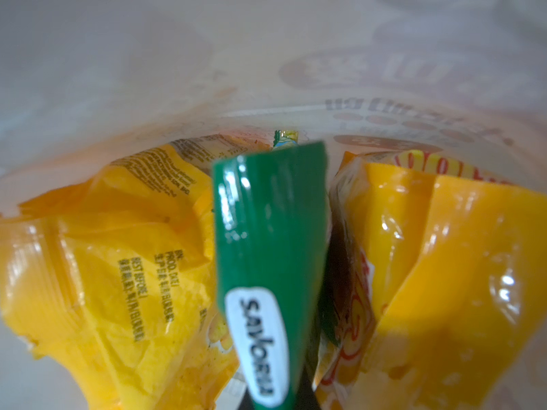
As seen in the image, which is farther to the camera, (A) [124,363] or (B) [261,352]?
(A) [124,363]

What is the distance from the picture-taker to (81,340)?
0.263 ft

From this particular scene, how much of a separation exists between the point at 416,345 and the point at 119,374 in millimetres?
95

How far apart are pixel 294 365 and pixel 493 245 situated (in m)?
0.055

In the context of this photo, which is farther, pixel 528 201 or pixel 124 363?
pixel 124 363

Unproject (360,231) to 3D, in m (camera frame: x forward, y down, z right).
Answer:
(0.073, 0.008, 0.028)

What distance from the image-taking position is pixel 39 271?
7.1 centimetres

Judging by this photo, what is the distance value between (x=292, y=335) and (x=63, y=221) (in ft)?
0.247

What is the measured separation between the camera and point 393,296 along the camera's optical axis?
0.064 meters

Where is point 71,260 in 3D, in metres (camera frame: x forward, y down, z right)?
(0.071, 0.016, -0.061)

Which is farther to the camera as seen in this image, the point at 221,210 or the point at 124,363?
the point at 124,363

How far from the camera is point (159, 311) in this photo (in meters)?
0.081

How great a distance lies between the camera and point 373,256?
6.8cm

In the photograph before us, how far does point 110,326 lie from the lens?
0.248 ft

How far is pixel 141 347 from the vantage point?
0.265 feet

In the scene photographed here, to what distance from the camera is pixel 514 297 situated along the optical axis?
0.052 m

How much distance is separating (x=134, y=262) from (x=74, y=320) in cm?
2.6

